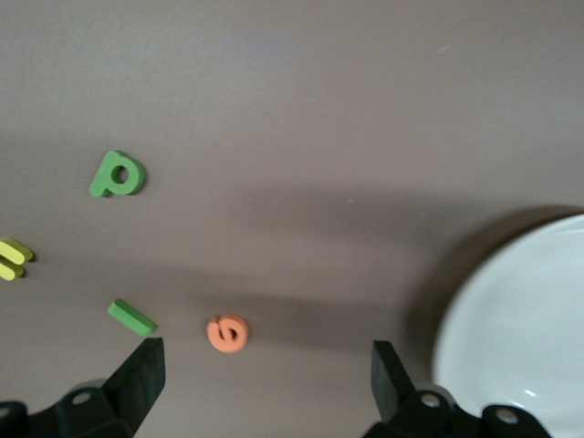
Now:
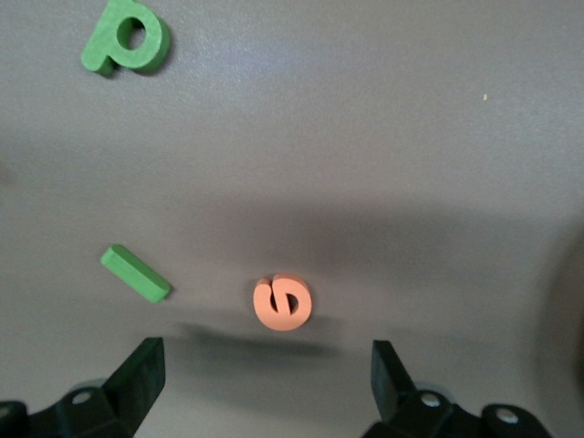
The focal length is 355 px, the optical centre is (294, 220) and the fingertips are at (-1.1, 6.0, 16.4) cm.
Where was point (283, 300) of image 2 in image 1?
[227, 333]
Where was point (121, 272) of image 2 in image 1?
[121, 318]
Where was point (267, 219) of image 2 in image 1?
[213, 280]
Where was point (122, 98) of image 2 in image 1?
[116, 209]
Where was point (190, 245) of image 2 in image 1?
[165, 298]
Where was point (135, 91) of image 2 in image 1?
[124, 204]
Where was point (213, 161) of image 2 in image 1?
[175, 245]
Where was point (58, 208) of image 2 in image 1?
[79, 277]
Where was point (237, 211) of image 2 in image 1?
[193, 275]
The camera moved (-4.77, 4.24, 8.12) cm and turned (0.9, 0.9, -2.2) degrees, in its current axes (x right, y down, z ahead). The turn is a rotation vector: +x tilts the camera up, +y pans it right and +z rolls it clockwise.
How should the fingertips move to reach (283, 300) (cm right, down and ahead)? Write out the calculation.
Same point in image 1: (227, 333)
Lens distortion: small
With the camera's turn undone = (227, 333) rotated by (-0.9, -0.9, 2.2) degrees = (216, 337)
Parallax in x = 216 - 283 = -67 px
Pixels from centre = 216 - 294 = -78 px
Depth = (focal length · move right - pixels from centre · move ahead) / parallax = (355 · (-4.77) - (-78) · 8.12) / (-67) = (-1693.35 - (-633.36)) / (-67) = -1059.99 / (-67) = 15.8 cm
Right of the camera = (x - centre x) · depth / focal length = (283 - 294) · 15.8 / 355 = -0.5 cm
Down from the camera = (y - centre y) · depth / focal length = (300 - 220) · 15.8 / 355 = 3.6 cm
From the fingertips = (right, down, depth) - fingertips = (-0.5, 3.6, 15.8) - (-1.1, 6.0, 16.4) = (0.6, -2.4, -0.6) cm
Between the fingers? no
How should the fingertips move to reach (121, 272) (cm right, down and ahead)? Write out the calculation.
Same point in image 1: (121, 318)
Lens distortion: small
With the camera's turn undone = (121, 318) rotated by (-0.9, -0.9, 2.2) degrees = (109, 318)
Parallax in y = 318 - 272 = 46 px
Pixels from centre = 318 - 220 = 98 px
Depth = (focal length · move down - pixels from centre · move ahead) / parallax = (355 · 4.24 - 98 · 8.12) / 46 = (1505.2 - 795.76) / 46 = 709.44 / 46 = 15.4 cm
Right of the camera = (x - centre x) · depth / focal length = (121 - 294) · 15.4 / 355 = -7.5 cm
Down from the camera = (y - centre y) · depth / focal length = (272 - 220) · 15.4 / 355 = 2.3 cm
From the fingertips = (right, down, depth) - fingertips = (-7.5, 2.3, 15.4) - (-1.1, 6.0, 16.4) = (-6.4, -3.7, -1.0) cm
Between the fingers? no
